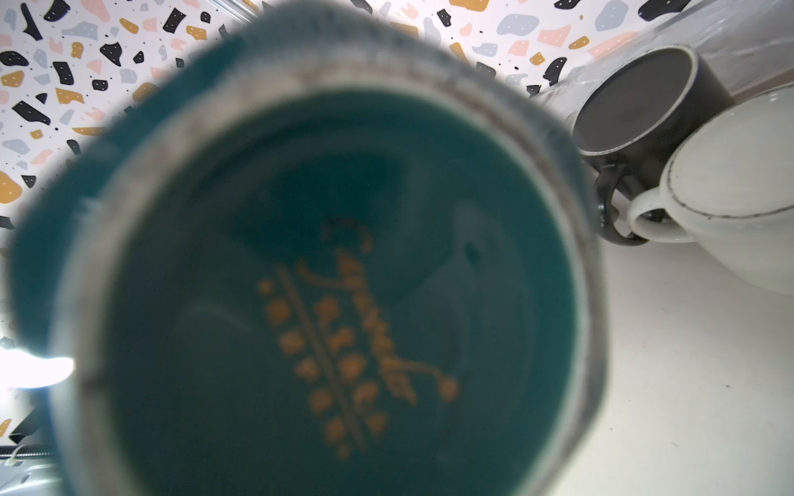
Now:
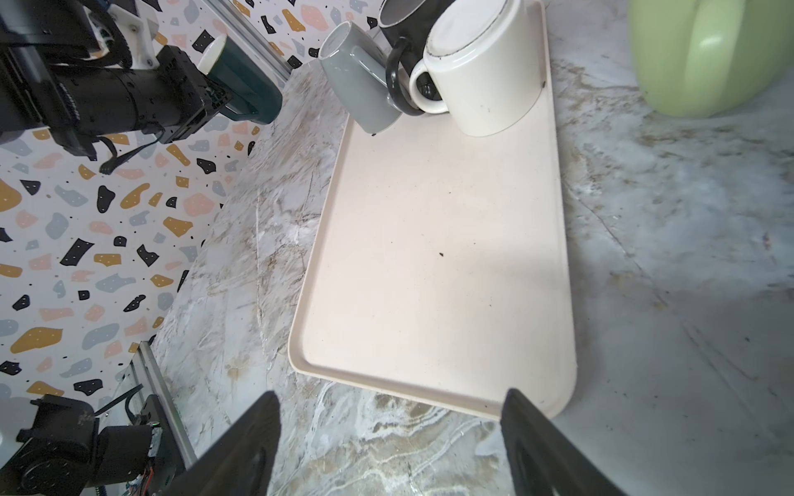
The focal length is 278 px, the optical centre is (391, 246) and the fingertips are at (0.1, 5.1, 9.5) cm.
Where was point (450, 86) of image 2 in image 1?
[723, 247]
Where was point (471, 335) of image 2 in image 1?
out of view
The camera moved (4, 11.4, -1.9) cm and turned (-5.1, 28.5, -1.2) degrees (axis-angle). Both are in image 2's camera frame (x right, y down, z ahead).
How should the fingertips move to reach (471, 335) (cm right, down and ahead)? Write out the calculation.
Match in image 1: out of view, so can't triangulate
Depth by eye: about 20.8 cm
Right of the camera: about 6.0 cm
Down from the camera: about 6.2 cm
Offset = (right, down, depth) - fingertips = (6.0, 6.2, 20.8) - (0.1, 5.1, 9.5) = (5.9, 1.1, 11.3) cm
Between the fingers? no
